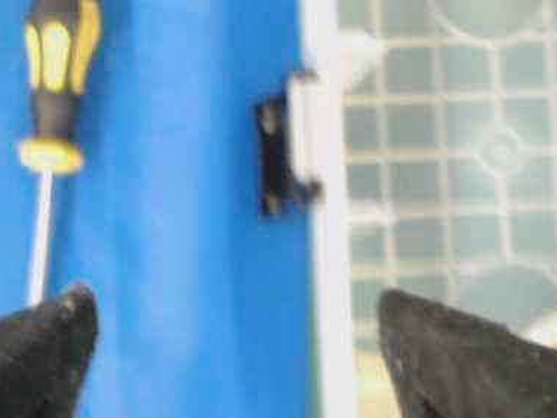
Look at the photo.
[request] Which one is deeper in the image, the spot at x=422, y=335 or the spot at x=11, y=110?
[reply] My answer is the spot at x=11, y=110.
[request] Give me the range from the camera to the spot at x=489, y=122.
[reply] Roughly 402mm.
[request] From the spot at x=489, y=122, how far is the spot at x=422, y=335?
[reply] Just about 277mm.
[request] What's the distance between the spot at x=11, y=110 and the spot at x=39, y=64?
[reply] Roughly 29mm in a straight line.
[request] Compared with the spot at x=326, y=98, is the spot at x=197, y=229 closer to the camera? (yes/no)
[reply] No.
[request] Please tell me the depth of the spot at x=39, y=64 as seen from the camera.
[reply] 367mm from the camera.
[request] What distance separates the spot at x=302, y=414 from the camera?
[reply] The depth is 379mm.
